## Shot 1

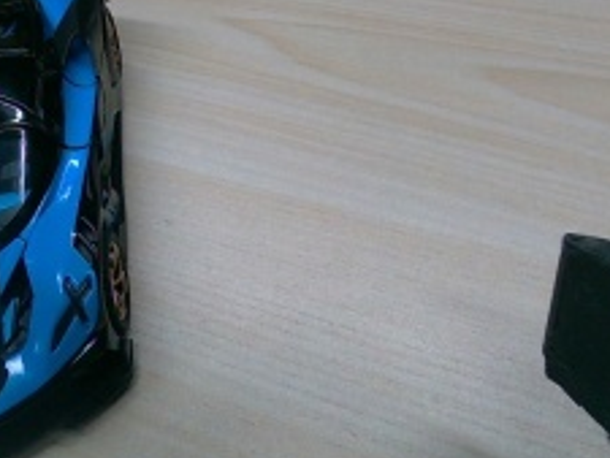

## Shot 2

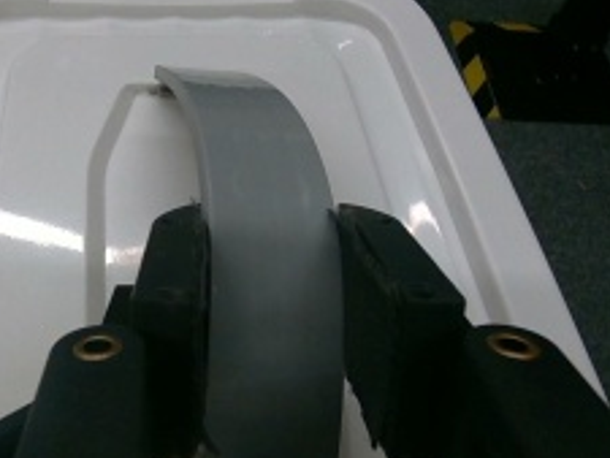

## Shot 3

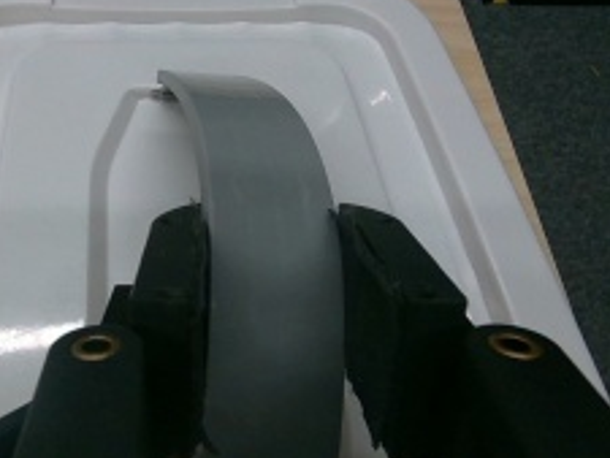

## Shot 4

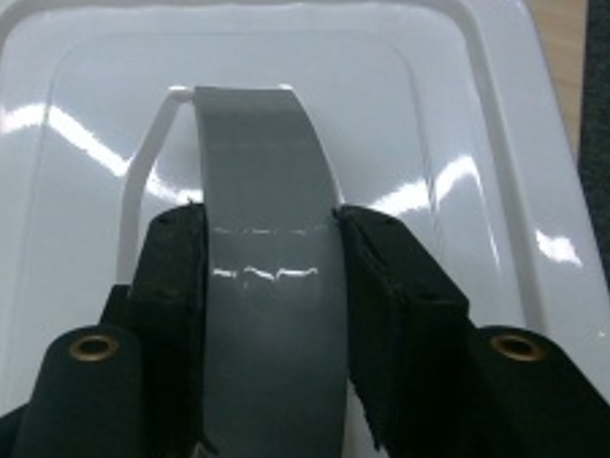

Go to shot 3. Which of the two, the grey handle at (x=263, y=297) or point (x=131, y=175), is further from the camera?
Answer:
It's point (x=131, y=175).
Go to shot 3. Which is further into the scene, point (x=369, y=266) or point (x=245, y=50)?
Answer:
The more distant is point (x=245, y=50).
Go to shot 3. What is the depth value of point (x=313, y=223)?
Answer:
Maybe 9.6 cm.
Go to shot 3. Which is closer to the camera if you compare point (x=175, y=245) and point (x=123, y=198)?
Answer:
Should be point (x=175, y=245).
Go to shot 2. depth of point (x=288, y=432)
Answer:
9.2 cm, roughly.
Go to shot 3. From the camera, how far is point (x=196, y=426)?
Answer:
Close to 7.7 cm.
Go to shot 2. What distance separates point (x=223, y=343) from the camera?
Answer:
I'd say 9.2 cm.
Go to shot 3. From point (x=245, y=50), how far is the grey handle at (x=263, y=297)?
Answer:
About 13.3 cm, straight-line.
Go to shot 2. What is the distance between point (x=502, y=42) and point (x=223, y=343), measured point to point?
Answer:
Around 154.1 cm, point to point.
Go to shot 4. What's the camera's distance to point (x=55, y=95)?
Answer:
Estimated at 19.1 cm.
